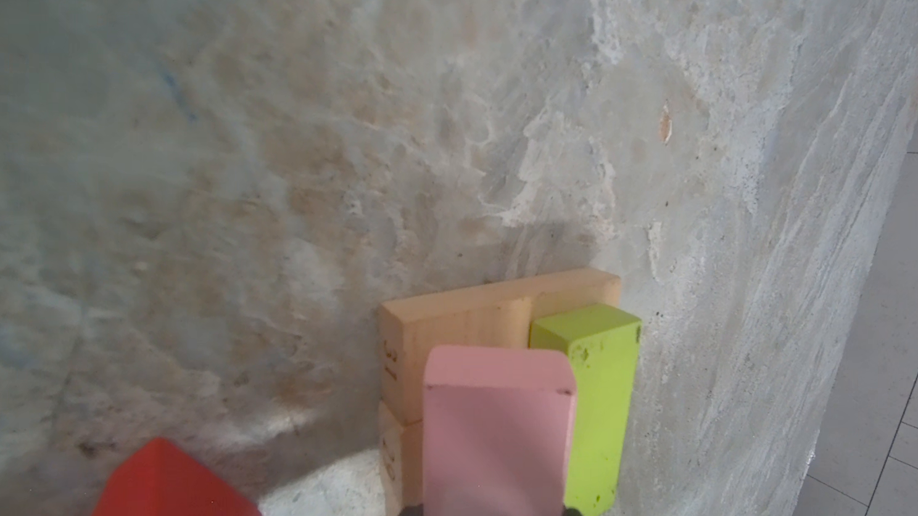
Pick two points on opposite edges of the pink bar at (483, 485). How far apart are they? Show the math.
Real size ~ 2.8 cm
Edges: (423, 482), (563, 489)
Size in the image = sqrt((563 - 423)**2 + (489 - 482)**2) = 140 px
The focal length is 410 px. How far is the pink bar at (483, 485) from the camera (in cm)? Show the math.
Depth = focal length * real size / size in the image = 410 * 2.8 / 140 = 8.2 cm
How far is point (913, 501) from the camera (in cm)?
41.3
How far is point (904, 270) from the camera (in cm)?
38.7
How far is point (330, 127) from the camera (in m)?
0.085
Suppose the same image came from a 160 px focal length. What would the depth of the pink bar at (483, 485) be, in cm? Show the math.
Depth = focal length * real size / size in the image = 160 * 2.8 / 140 = 3.2 cm
